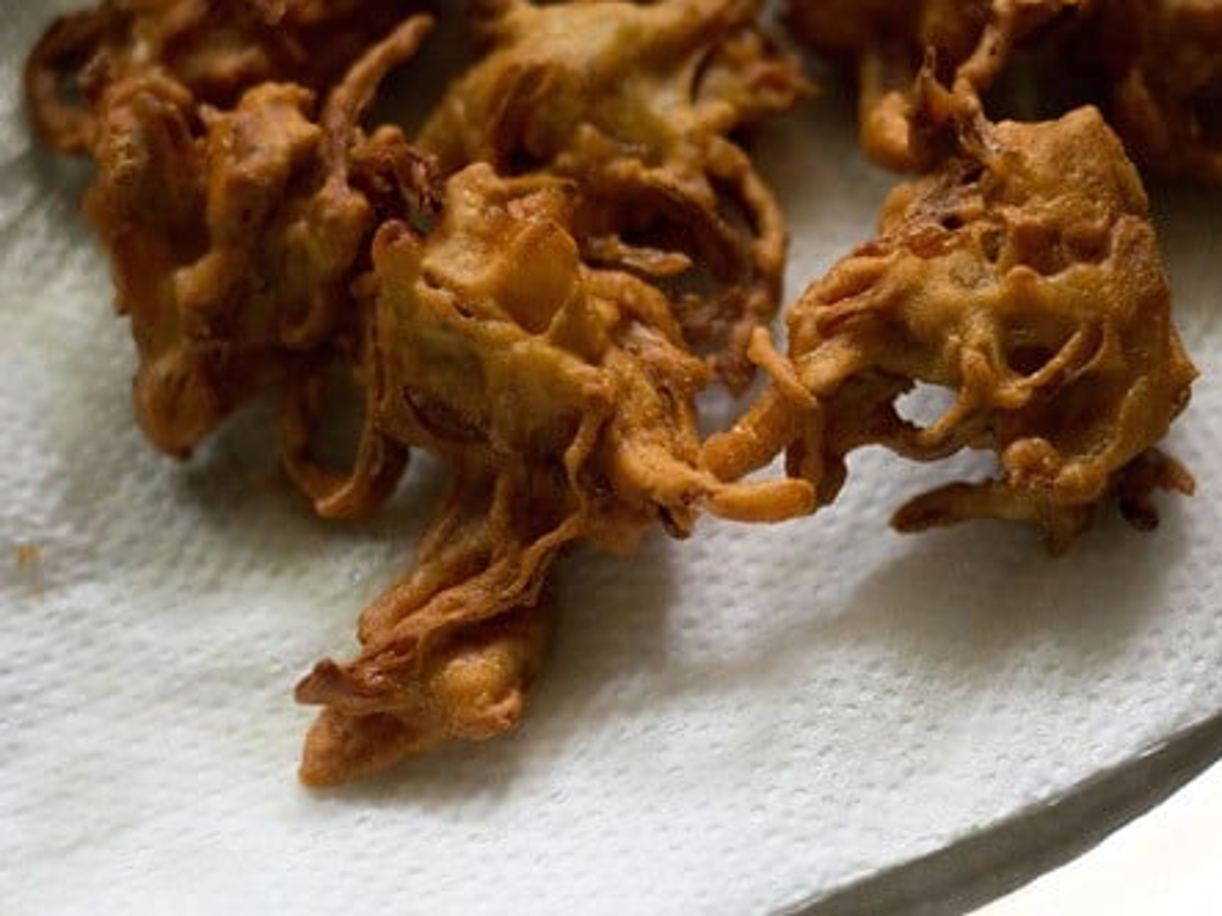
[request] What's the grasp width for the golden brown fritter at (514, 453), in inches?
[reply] Approximately 2.0 inches
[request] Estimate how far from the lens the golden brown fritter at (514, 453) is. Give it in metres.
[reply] Approximately 0.340 metres
